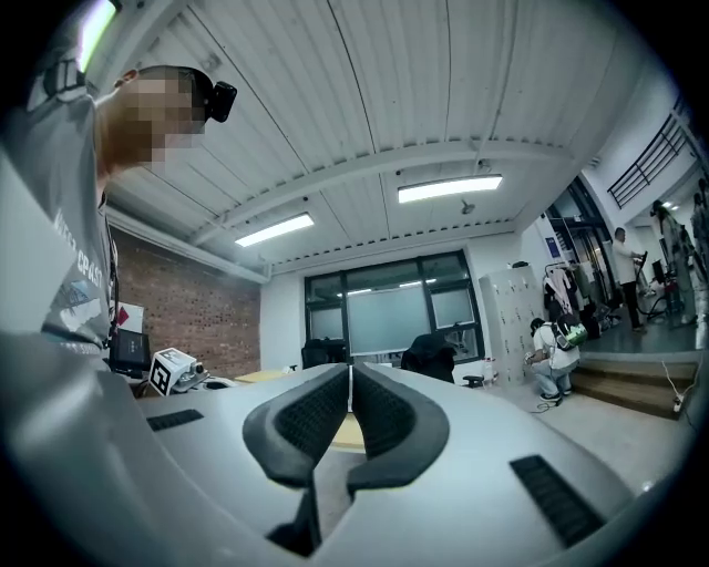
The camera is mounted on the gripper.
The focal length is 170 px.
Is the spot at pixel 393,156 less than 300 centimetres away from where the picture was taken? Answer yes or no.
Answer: Yes
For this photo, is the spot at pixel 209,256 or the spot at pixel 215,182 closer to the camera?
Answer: The spot at pixel 215,182
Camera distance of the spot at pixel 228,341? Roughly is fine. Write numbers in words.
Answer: Two hundred eighty-four centimetres
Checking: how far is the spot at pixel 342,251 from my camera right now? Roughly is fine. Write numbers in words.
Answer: Three hundred fifty-five centimetres
